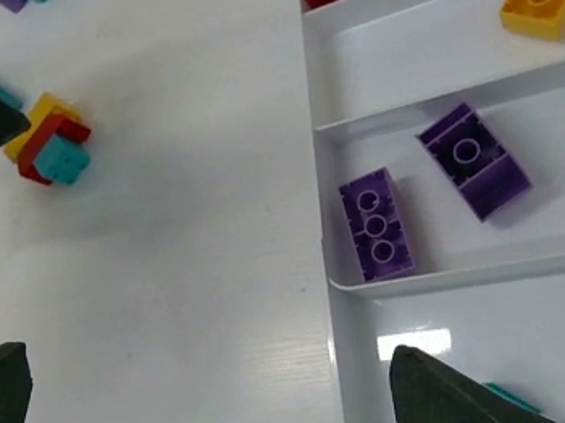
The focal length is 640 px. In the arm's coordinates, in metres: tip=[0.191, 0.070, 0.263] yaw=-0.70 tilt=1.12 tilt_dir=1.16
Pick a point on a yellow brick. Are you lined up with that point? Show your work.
Yellow brick: pixel (543, 0)
Spot straight below the gripper: (449, 376)
Offset right in the picture: about 0.066 m
Offset up in the picture: about 0.206 m
Picture right, in the arm's axes = (cos(yaw), sin(yaw)) = (cos(-0.70), sin(-0.70)) = (0.765, -0.644)
Picture up, in the arm's axes = (-sin(yaw), cos(yaw)) = (0.644, 0.765)
Move = offset right * picture right + offset up * picture up = 0.066 * (0.765, -0.644) + 0.206 * (0.644, 0.765) = (0.183, 0.115) m
New position = tip + move = (0.191, 0.070) + (0.183, 0.115) = (0.374, 0.185) m
Distance to move = sqrt(0.183^2 + 0.115^2) = 0.216 m
Lined up (within 0.02 m)? 0.216 >= 0.02, so no
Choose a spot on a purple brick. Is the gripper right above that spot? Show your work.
Purple brick: pixel (485, 173)
Spot straight below the gripper: (449, 376)
Offset right in the picture: about 0.033 m
Offset up in the picture: about 0.102 m
Picture right, in the arm's axes = (cos(yaw), sin(yaw)) = (cos(-0.70), sin(-0.70)) = (0.765, -0.644)
Picture up, in the arm's axes = (-sin(yaw), cos(yaw)) = (0.644, 0.765)
Move = offset right * picture right + offset up * picture up = 0.033 * (0.765, -0.644) + 0.102 * (0.644, 0.765) = (0.091, 0.057) m
New position = tip + move = (0.191, 0.070) + (0.091, 0.057) = (0.282, 0.127) m
Distance to move = sqrt(0.091^2 + 0.057^2) = 0.107 m
Lined up (within 0.02 m)? 0.107 >= 0.02, so no
